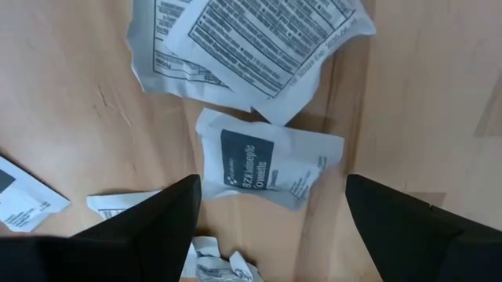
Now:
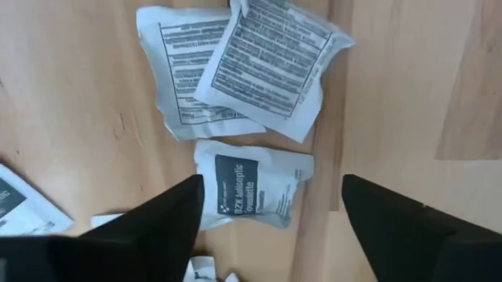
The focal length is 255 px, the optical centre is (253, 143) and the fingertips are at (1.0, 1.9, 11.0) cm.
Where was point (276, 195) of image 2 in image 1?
[291, 177]
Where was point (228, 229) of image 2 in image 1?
[233, 206]
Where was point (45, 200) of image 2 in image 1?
[35, 180]
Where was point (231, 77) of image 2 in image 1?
[216, 32]
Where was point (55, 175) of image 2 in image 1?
[39, 153]
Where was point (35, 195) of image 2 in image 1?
[24, 176]
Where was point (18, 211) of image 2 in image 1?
[10, 191]
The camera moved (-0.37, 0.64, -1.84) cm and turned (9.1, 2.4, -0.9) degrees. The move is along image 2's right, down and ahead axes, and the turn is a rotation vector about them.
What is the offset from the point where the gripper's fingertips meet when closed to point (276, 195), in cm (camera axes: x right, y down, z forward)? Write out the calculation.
In image 1: (291, 177)
Lens distortion: small
Without the rotation = (291, 177) rotated by (-9.1, -2.4, 0.9) degrees = (280, 220)
Parallax in y = 220 - 195 = 25 px
Pixels from centre = 220 - 143 = 77 px
Depth = (focal length × move down - pixels from centre × move ahead) / parallax = (255 × 0.64 - 77 × (-1.84)) / 25 = (163.2 - (-141.68)) / 25 = 304.88 / 25 = 12.2 cm
Right of the camera = (x - centre x) × depth / focal length = (276 - 253) × 12.2 / 255 = 1.1 cm
Down from the camera = (y - centre y) × depth / focal length = (195 - 143) × 12.2 / 255 = 2.5 cm
Offset = (right, down, depth) - fingertips = (1.1, 2.5, 12.2) - (1.0, 1.9, 11.0) = (0.1, 0.6, 1.2) cm
Between the fingers? maybe
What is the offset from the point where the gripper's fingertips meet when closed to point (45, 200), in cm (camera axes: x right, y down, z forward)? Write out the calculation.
In image 1: (35, 180)
Lens distortion: small
Without the rotation = (35, 180) rotated by (-9.1, -2.4, 0.9) degrees = (6, 221)
Parallax in x = 6 - 45 = -39 px
Pixels from centre = 6 - 253 = -247 px
Depth = (focal length × move right - pixels from centre × move ahead) / parallax = (255 × (-0.37) - (-247) × (-1.84)) / (-39) = (-94.35 - 454.48) / (-39) = -548.83 / (-39) = 14.1 cm
Right of the camera ≈ -11.7 cm
Down from the camera ≈ 3.2 cm
Offset = (right, down, depth) - fingertips = (-11.7, 3.2, 14.1) - (1.0, 1.9, 11.0) = (-12.7, 1.3, 3.1) cm
Between the fingers? no
